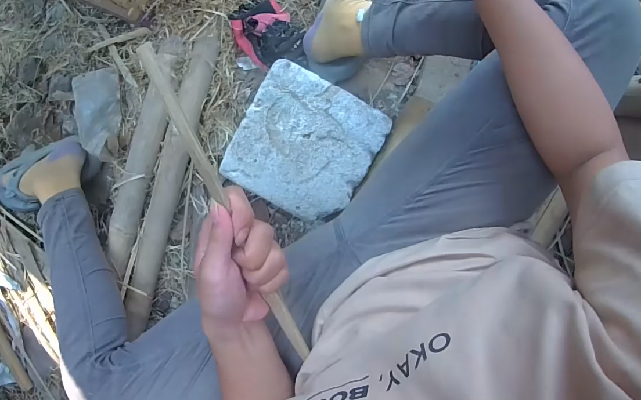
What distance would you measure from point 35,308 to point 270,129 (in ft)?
2.02

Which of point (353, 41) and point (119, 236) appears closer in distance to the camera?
point (353, 41)

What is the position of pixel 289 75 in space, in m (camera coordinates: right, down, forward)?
(-0.040, -0.177, 0.487)

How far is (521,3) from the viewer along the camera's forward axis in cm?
23.2

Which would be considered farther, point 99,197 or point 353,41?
point 99,197

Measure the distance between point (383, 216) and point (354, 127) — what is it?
0.560ft

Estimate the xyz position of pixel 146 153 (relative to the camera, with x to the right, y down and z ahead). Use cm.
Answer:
(-27.9, -7.6, 52.6)

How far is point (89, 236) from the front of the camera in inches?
19.43

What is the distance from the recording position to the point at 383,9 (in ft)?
1.39

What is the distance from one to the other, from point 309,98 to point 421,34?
0.18 metres

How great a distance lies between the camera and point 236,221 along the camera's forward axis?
264 mm

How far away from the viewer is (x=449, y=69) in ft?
1.90

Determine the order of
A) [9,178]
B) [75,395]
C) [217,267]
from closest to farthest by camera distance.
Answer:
1. [217,267]
2. [75,395]
3. [9,178]

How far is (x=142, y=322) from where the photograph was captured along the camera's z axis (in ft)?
1.83

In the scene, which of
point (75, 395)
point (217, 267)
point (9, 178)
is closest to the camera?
point (217, 267)

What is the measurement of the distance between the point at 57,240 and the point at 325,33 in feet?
1.77

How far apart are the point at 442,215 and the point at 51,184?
2.003 feet

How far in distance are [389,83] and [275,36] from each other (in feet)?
0.70

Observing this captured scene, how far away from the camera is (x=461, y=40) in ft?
1.27

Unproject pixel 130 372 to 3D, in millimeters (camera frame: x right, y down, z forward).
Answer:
(-236, 227, 374)

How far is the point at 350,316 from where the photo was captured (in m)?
0.34

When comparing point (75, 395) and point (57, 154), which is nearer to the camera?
point (75, 395)

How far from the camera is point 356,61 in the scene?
0.56 meters
